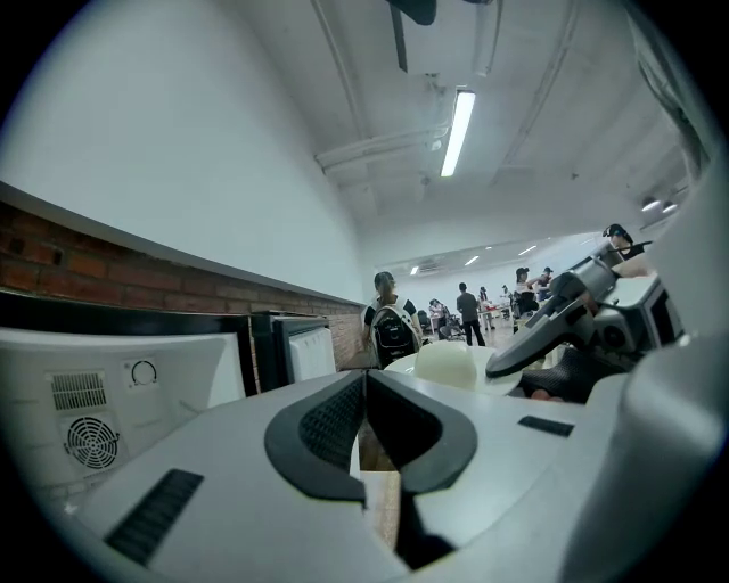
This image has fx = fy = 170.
- Tell me the distance from the viewpoint to pixel [360, 298].
Options: 2.5 meters | 5.4 meters | 1.2 meters
- 2.5 meters
- Depth of pixel [352, 144] from the viewer?
Options: 2.3 meters | 1.3 meters | 0.8 meters
- 1.3 meters
- Given pixel [322, 170] and the plate located at [445, 366], return the one closer to the camera.
Options: the plate located at [445, 366] | pixel [322, 170]
- the plate located at [445, 366]
